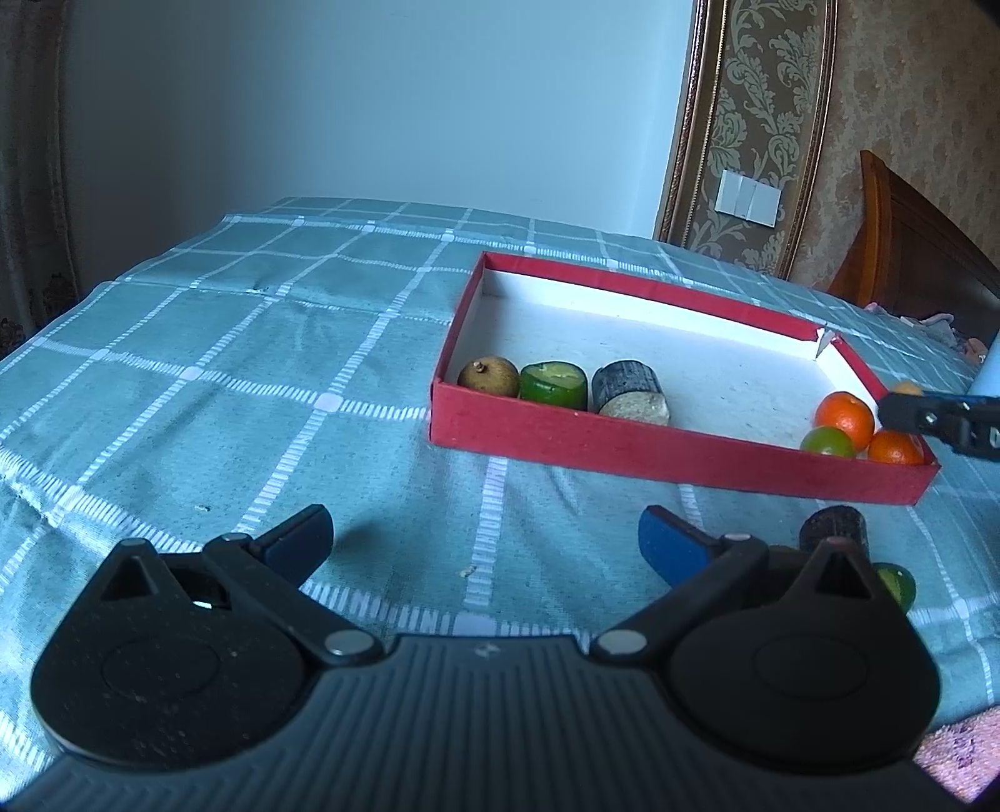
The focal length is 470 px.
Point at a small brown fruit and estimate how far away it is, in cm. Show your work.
Location: (494, 376)
Edge pixels: (462, 369), (519, 380)
Size in pixels = sqrt((519 - 462)^2 + (380 - 369)^2) = 58 px
True size ≈ 2.6 cm
Distance from the camera = focal length * true size / size in pixels = 470 * 2.6 / 58 = 21.1 cm
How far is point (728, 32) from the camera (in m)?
0.580
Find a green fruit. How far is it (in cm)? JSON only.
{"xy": [831, 441], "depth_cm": 19.6}
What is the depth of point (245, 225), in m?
0.476
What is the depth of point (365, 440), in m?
0.204
